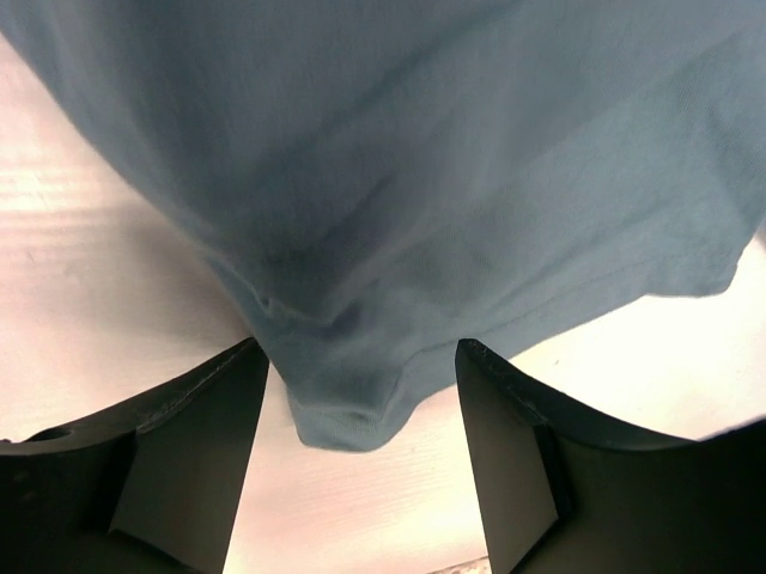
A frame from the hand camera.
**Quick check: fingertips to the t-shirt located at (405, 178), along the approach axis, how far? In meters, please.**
0.016 meters.

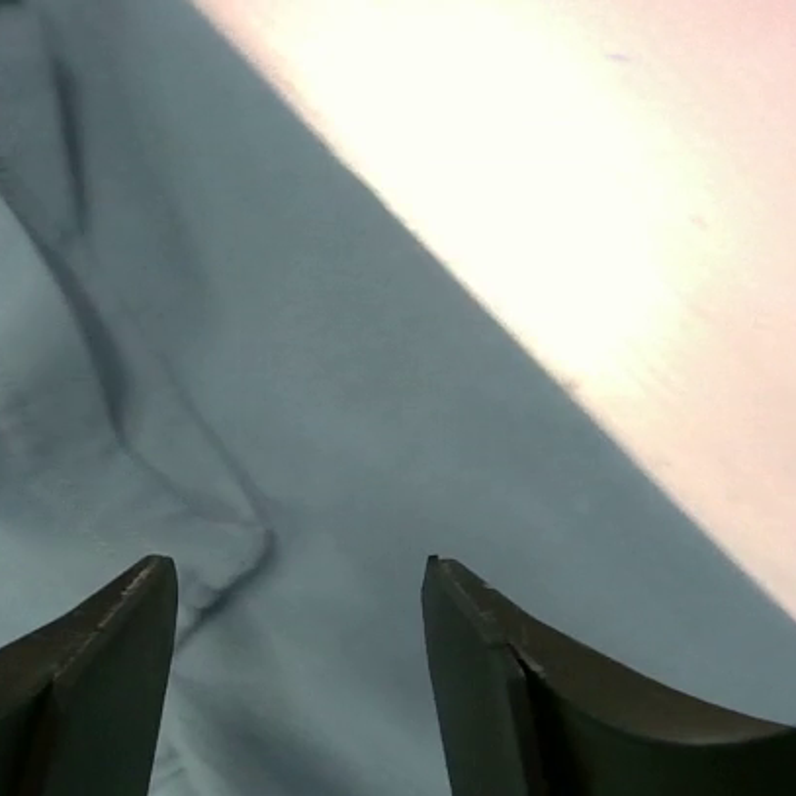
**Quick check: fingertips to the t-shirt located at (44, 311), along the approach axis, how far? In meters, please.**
0.088 meters.

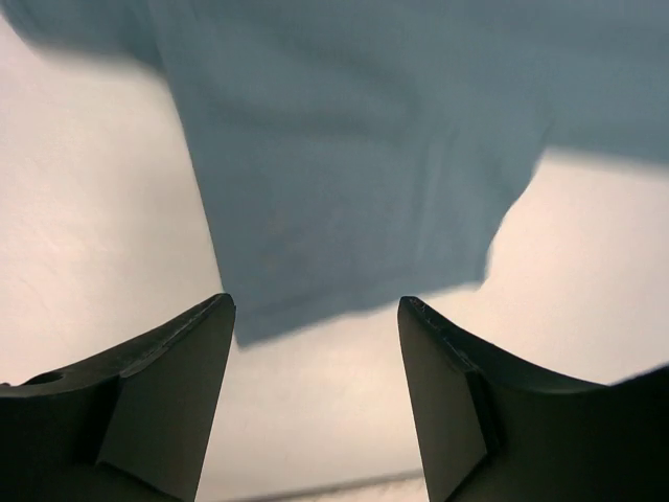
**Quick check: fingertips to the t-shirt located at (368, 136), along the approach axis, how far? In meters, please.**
0.108 meters.

